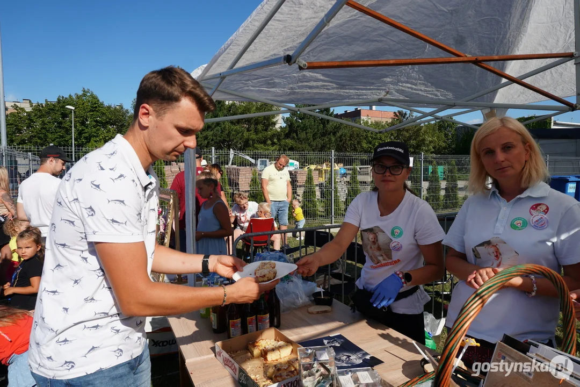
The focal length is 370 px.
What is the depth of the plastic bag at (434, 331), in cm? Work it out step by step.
Edges: (431, 313), (431, 349)
True span ≈ 32.5 cm
Apparent span = 349 - 313 = 36 px
Distance from the camera = focal length · true span / apparent span = 370 · 32.5 / 36 = 334.0 cm
